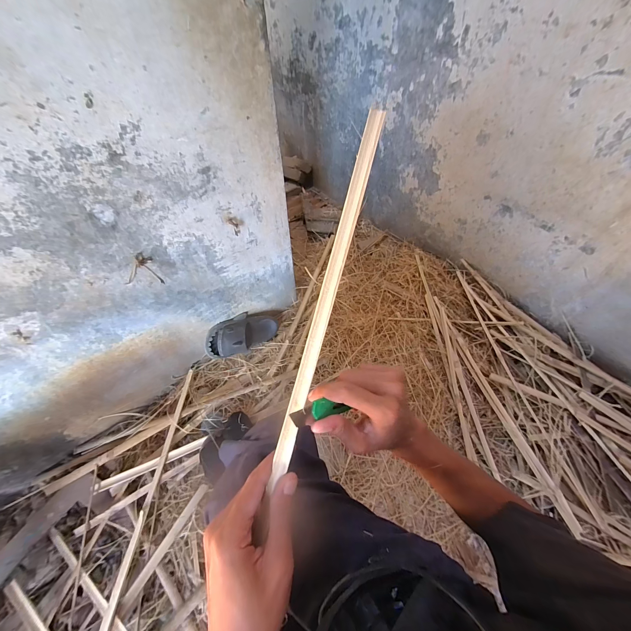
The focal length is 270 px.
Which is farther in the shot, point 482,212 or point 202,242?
point 482,212

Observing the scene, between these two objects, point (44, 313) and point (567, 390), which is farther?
point (567, 390)

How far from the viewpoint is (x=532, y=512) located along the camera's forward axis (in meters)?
0.350

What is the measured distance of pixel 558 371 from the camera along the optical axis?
3.168 feet

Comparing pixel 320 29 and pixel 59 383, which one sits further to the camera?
pixel 320 29

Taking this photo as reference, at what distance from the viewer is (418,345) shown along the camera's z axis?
104.0 cm

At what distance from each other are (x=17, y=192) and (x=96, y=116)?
0.591 feet

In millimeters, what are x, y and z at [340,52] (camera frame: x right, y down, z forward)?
(109, -1135, 1181)

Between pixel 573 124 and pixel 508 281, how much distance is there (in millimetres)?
548

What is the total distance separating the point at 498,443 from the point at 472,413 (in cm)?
11.8

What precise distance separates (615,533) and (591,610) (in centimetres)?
84.8

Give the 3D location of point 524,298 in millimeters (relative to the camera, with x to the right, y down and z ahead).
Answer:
(859, -70, 1127)

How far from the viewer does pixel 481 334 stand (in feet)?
3.403

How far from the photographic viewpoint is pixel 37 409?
734 mm

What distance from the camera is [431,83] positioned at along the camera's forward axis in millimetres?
979

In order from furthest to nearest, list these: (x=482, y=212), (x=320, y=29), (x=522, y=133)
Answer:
(x=320, y=29) → (x=482, y=212) → (x=522, y=133)

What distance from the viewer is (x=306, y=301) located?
1.189 m

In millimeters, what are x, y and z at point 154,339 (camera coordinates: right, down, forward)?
(-494, 73, 841)

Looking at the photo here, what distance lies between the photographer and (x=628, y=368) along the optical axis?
95.0 cm

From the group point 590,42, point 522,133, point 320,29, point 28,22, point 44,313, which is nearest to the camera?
point 28,22

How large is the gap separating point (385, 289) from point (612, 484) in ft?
3.028

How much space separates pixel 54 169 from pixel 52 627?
1.060 metres

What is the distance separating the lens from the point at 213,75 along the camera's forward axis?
0.524 meters
